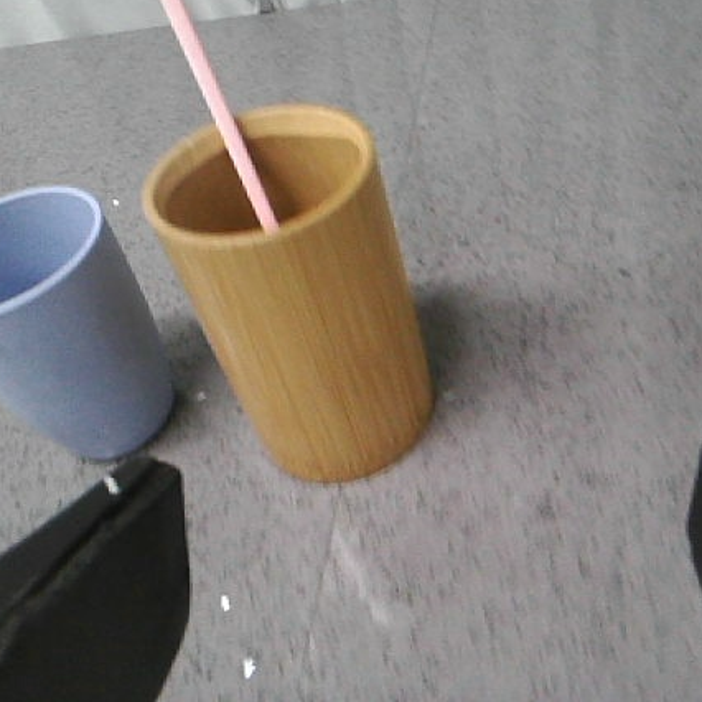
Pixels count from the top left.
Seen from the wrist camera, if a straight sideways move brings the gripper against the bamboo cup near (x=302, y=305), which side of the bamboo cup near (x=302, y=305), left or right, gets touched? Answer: right
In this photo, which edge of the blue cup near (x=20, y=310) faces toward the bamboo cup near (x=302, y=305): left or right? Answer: right
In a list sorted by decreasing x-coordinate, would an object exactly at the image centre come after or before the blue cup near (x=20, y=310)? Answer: before
